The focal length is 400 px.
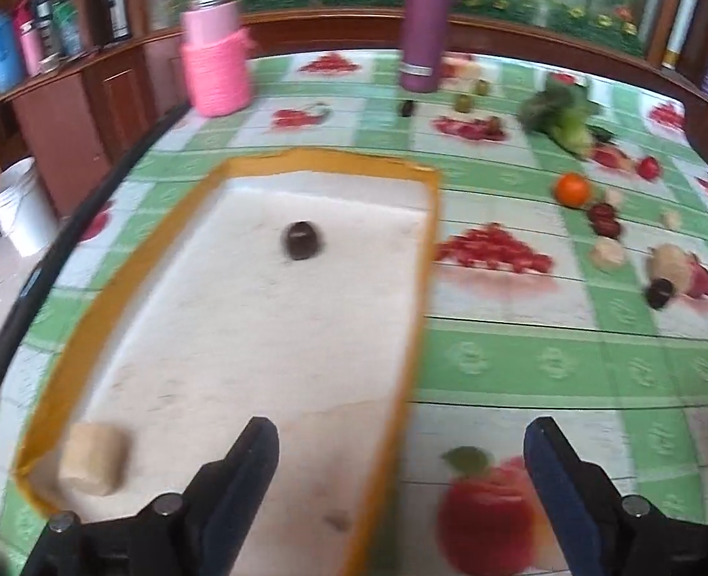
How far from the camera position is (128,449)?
189 millimetres

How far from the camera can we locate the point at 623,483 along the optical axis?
0.550 feet

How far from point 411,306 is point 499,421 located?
3.57 inches

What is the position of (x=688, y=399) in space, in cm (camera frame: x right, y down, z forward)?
(22.8, 7.4, 19.8)

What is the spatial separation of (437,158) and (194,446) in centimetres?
32.4

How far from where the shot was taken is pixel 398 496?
17.6cm

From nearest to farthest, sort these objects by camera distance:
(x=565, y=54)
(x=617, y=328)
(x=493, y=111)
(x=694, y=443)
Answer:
(x=694, y=443) → (x=617, y=328) → (x=493, y=111) → (x=565, y=54)

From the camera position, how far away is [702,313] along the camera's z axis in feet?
0.81

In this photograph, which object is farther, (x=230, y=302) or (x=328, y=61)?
(x=328, y=61)

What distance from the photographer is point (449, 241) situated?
294 millimetres

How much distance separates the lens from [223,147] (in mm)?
401

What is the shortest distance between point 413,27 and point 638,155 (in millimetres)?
345

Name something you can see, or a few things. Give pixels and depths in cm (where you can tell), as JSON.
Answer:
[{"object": "yellow-rimmed tray", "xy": [416, 336]}, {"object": "dark round fruit", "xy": [301, 241], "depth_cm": 27.1}, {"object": "tan block", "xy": [95, 459], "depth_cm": 16.1}, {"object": "reddish fruit", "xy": [604, 214], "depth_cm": 30.3}, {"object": "small dark fruit", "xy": [659, 294], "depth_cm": 24.2}, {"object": "printed apple", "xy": [487, 519], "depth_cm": 16.5}]

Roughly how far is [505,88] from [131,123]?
4.347 feet

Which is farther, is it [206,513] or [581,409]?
[581,409]

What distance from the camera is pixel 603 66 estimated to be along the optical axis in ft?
3.33

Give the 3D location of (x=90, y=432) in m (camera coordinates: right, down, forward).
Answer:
(-0.140, 0.071, 0.168)

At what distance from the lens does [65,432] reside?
18.4 centimetres
